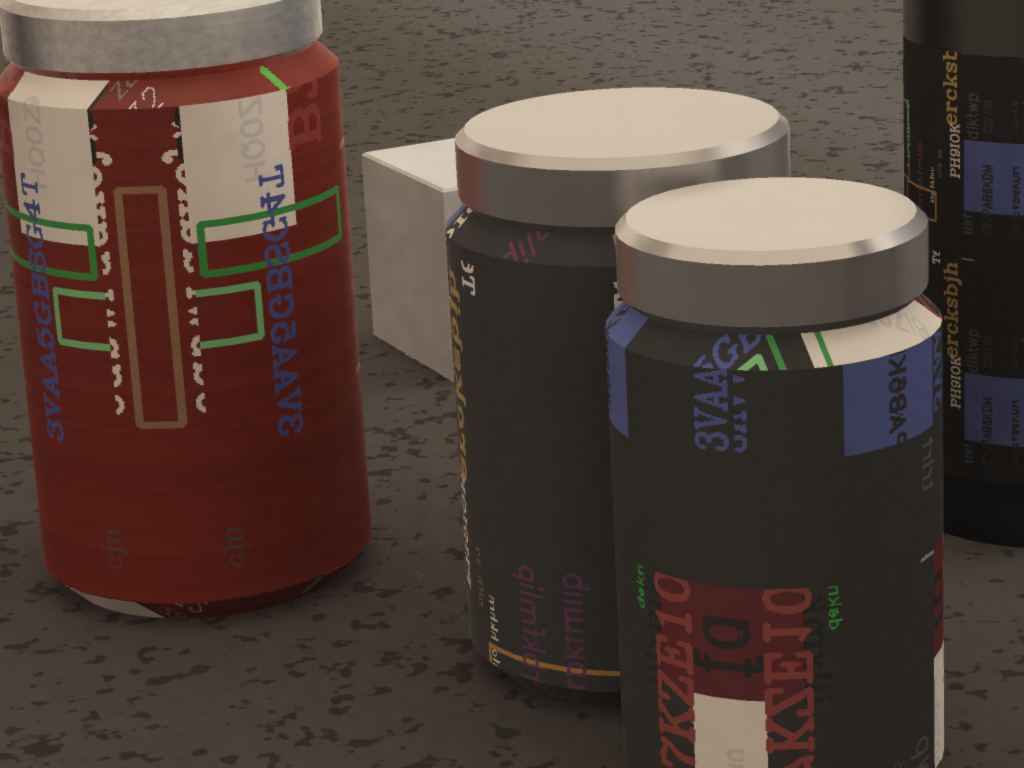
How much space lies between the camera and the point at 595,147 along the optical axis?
548mm

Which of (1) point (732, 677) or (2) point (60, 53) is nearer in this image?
(1) point (732, 677)

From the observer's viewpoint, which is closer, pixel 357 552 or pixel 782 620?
pixel 782 620

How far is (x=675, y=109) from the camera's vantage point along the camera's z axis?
576 mm

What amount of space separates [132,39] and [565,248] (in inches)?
4.31

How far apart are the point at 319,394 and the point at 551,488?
0.086 m

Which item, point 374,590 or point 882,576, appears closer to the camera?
point 882,576

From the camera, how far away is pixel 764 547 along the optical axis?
1.631 ft

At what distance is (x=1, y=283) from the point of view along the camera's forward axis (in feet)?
2.984

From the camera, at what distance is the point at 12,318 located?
34.26 inches

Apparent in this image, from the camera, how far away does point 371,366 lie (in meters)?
0.805

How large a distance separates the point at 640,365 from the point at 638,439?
0.56 inches

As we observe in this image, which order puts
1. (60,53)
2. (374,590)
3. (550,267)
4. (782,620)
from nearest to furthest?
(782,620)
(550,267)
(60,53)
(374,590)

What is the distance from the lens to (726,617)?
503 millimetres

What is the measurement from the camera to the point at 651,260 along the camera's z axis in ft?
1.624

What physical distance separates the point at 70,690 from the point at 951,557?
0.199 metres

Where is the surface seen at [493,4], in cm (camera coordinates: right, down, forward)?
(-0.9, -17.8, 134.0)

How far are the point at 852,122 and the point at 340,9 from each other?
1.179 ft

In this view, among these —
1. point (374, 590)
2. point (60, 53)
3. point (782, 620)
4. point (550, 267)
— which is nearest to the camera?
point (782, 620)

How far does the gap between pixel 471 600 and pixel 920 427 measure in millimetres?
125

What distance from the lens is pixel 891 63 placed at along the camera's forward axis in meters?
1.165

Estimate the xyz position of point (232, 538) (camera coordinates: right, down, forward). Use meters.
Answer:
(-0.061, 0.034, 0.622)

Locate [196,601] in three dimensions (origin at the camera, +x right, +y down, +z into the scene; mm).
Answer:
(-69, 48, 625)
